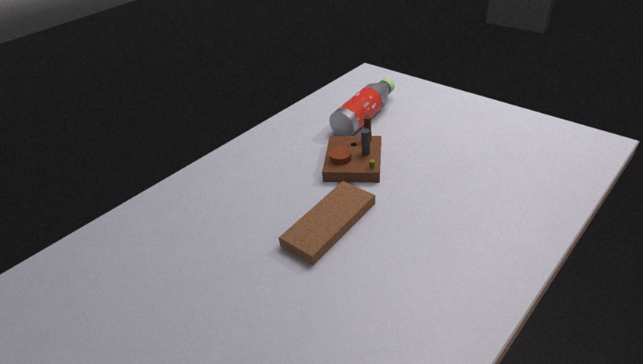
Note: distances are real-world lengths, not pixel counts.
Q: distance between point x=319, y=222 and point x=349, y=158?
0.13 m
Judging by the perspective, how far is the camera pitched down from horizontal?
39°
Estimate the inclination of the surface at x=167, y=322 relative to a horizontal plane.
0°
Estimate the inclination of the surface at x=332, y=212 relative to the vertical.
90°
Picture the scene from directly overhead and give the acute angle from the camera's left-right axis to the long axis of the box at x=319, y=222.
51°
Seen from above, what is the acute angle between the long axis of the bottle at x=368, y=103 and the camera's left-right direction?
55°
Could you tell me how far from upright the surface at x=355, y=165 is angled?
90°
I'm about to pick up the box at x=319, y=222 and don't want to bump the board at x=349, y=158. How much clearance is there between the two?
0.02 m
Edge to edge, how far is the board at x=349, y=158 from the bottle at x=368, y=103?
0.01 m
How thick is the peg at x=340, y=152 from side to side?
0.03 m
